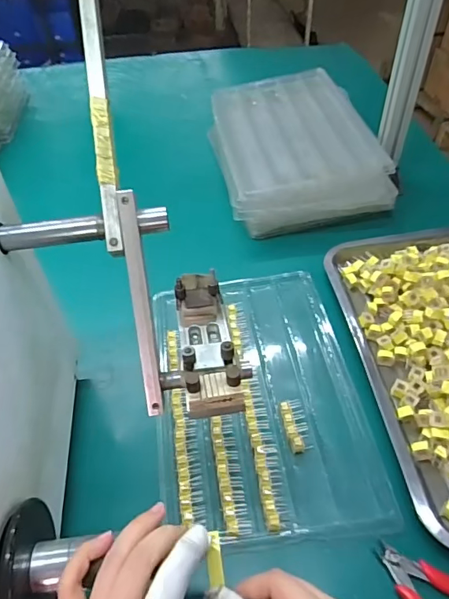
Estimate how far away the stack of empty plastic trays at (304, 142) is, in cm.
74.6
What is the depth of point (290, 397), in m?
0.50
